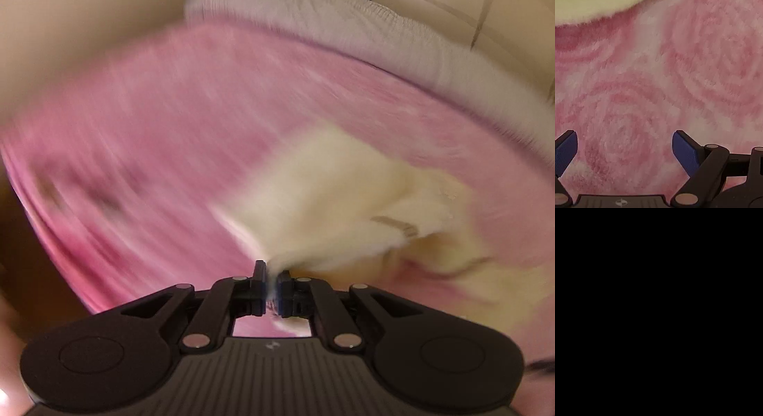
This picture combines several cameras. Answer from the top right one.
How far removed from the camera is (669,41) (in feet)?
0.667

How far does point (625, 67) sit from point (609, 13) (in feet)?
0.192

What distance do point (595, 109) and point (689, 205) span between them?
0.149 m

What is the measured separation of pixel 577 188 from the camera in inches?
7.10

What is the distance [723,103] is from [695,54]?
54mm

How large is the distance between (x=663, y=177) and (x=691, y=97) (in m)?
0.076

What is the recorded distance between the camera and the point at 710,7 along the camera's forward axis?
211 mm

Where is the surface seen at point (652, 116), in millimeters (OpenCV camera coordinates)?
(-6, 11, 194)

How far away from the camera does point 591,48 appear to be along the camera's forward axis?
0.646 feet

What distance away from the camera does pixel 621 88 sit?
19.5 cm

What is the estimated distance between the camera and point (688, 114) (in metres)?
0.196

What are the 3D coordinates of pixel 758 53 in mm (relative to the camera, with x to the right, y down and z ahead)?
(107, -50, 209)

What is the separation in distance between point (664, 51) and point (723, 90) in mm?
67

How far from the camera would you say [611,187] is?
183 millimetres

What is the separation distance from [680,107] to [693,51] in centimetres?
5.5

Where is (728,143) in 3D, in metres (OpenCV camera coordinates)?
(0.066, 0.037, 0.195)

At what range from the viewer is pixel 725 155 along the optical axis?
0.093 meters

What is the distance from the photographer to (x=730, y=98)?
7.90 inches
